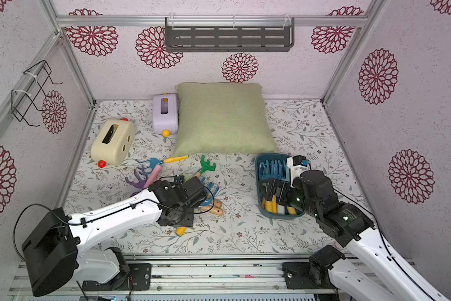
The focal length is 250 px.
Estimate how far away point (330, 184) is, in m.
0.58
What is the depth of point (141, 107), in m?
1.22
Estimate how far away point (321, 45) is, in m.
1.07
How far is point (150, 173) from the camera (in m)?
0.95
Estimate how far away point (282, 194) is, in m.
0.68
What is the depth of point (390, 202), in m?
0.87
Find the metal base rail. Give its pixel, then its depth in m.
(246, 278), 0.767 m
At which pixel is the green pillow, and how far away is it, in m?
(217, 118), 0.992 m
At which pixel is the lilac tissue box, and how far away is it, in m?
(165, 105), 1.085 m
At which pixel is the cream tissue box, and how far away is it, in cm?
(113, 143), 95.9 cm
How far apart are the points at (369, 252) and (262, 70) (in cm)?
84.9
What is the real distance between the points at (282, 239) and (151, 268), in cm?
43.8
